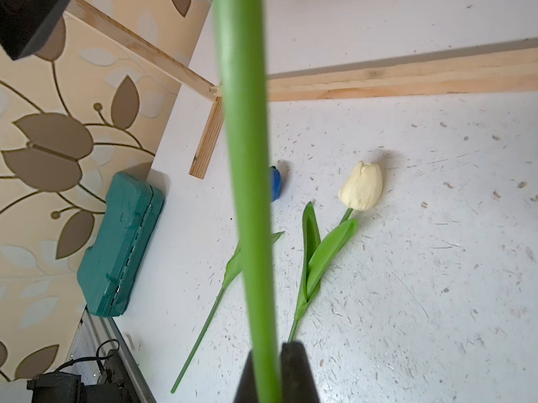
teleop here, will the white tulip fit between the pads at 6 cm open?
Yes
